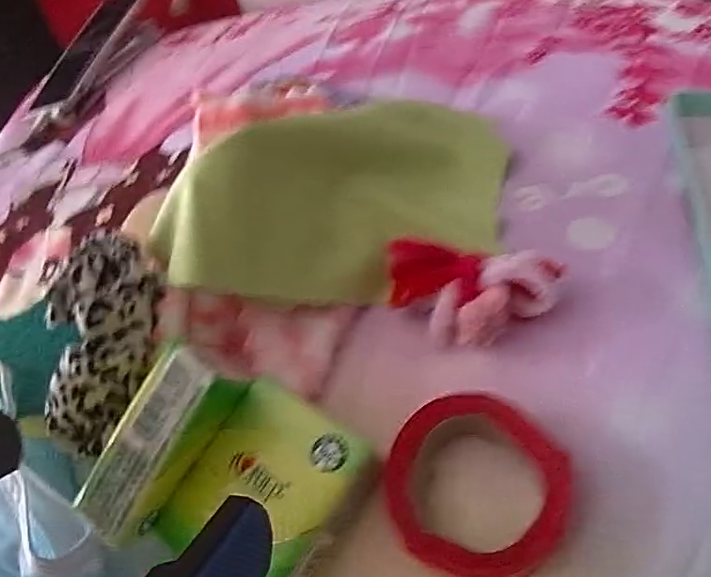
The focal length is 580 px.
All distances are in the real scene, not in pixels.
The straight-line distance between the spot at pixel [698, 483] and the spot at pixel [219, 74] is 39.6 cm.
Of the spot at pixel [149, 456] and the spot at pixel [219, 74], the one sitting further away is the spot at pixel [219, 74].
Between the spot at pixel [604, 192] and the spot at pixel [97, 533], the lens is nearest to the spot at pixel [97, 533].
